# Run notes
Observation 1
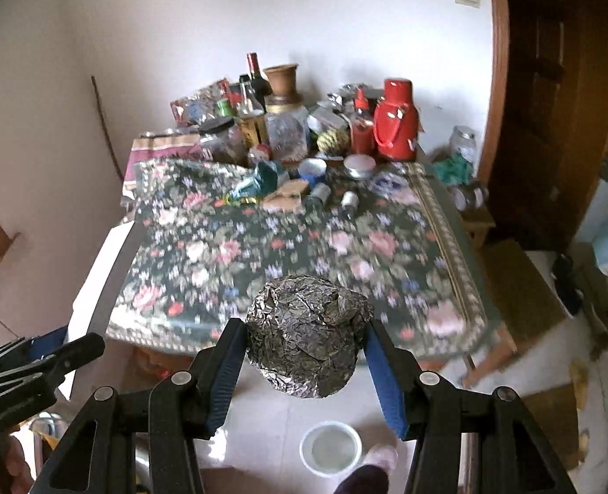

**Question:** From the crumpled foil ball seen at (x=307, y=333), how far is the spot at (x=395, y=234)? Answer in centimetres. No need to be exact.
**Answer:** Just about 37 centimeters.

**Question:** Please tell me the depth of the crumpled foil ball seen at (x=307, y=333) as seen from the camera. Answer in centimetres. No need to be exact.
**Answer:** Somewhere near 10 centimeters.

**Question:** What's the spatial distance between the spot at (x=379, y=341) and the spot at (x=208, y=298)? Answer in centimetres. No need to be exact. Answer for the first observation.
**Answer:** Close to 35 centimeters.

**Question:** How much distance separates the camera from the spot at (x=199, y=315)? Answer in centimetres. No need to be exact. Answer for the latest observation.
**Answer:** The camera is 37 centimeters from the spot at (x=199, y=315).

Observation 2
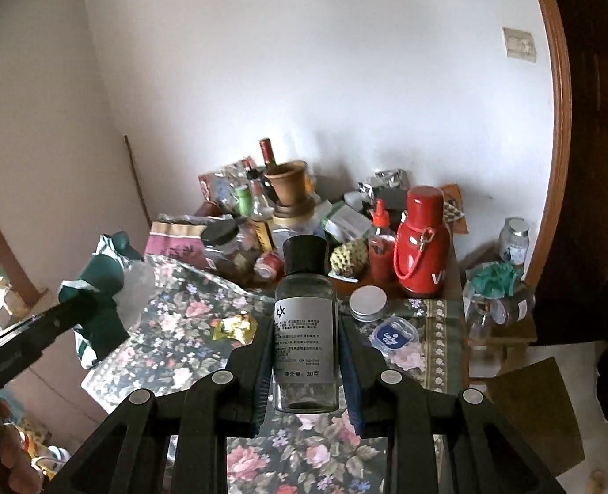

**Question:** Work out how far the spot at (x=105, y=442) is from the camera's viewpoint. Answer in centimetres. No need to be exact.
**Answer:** I'd estimate 4 centimeters.

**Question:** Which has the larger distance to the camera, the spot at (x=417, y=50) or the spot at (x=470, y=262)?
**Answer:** My answer is the spot at (x=470, y=262).

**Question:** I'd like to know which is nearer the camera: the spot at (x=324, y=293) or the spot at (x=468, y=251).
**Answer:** That would be the spot at (x=324, y=293).

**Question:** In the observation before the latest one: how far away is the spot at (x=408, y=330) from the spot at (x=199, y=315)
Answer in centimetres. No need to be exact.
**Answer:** I'd say 29 centimeters.

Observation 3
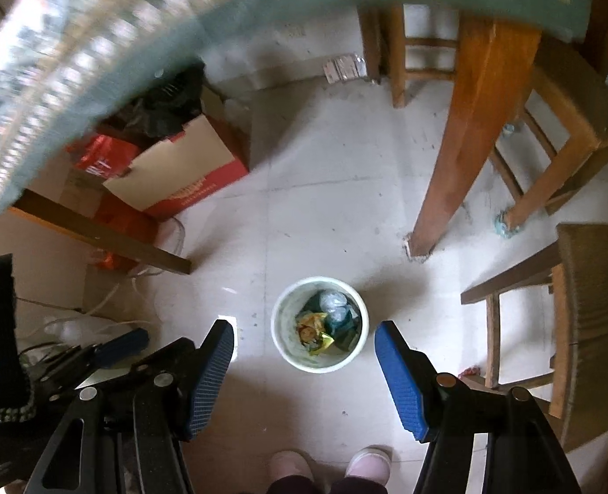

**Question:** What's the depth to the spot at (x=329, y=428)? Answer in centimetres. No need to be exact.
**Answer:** Estimated at 58 centimeters.

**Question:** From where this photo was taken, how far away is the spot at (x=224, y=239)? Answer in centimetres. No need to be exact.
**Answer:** Approximately 80 centimeters.

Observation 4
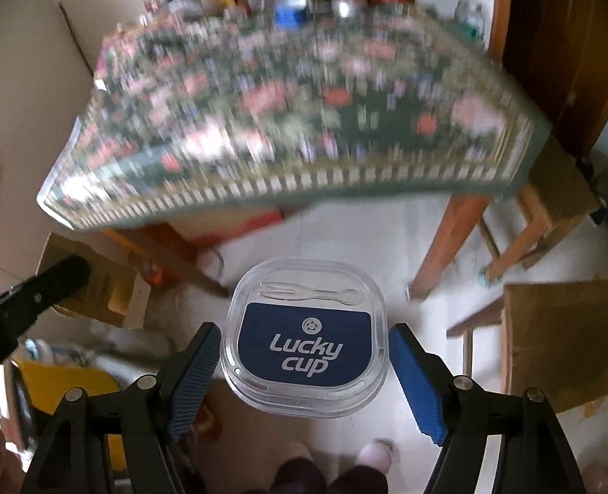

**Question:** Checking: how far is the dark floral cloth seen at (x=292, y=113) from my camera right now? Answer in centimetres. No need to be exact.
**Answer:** It's 23 centimeters away.

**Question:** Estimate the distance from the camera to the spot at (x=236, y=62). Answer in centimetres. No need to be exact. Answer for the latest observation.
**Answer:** It's roughly 31 centimeters from the lens.

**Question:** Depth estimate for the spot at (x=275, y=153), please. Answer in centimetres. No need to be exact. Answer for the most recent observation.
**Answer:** It's 25 centimeters away.

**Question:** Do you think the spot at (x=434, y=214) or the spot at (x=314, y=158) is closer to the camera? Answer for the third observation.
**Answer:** The spot at (x=434, y=214) is nearer the lens.

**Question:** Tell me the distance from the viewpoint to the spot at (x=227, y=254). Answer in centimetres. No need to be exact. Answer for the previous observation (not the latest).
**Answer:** Its depth is about 78 centimeters.

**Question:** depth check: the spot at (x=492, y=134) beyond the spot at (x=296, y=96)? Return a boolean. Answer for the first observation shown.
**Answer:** True

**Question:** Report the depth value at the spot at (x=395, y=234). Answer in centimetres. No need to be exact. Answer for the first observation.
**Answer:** Around 43 centimeters.

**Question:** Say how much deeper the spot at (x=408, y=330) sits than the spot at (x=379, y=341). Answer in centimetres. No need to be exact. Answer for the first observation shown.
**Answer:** It's 22 centimeters deeper.

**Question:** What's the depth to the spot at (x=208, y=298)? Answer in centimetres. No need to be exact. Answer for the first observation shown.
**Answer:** Estimated at 40 centimeters.

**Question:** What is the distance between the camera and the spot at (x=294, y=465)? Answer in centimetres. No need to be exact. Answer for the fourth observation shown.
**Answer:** Roughly 61 centimeters from the viewpoint.

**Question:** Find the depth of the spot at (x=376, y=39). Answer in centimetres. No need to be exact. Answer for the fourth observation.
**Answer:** Roughly 28 centimeters from the viewpoint.

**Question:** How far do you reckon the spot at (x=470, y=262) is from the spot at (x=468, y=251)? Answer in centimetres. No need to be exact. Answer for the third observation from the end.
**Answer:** Looks like 5 centimeters.

